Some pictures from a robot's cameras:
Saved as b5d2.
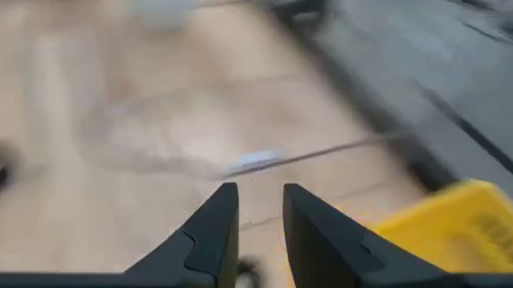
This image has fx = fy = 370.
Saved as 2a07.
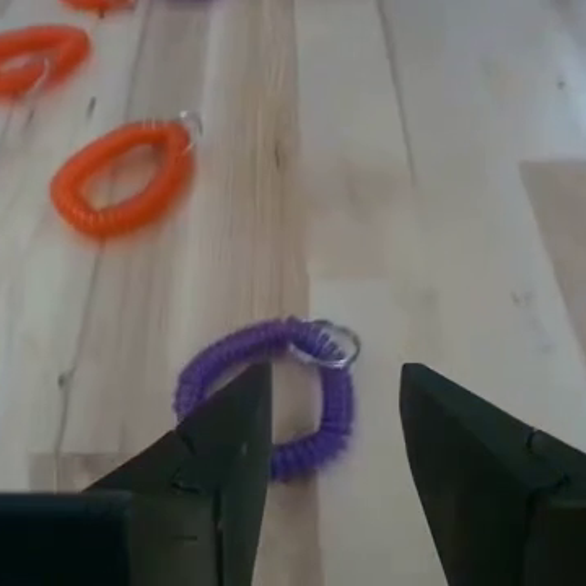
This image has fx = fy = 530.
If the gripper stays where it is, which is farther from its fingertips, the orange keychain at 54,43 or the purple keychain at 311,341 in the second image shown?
the orange keychain

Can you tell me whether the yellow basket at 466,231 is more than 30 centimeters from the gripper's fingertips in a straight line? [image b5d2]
no

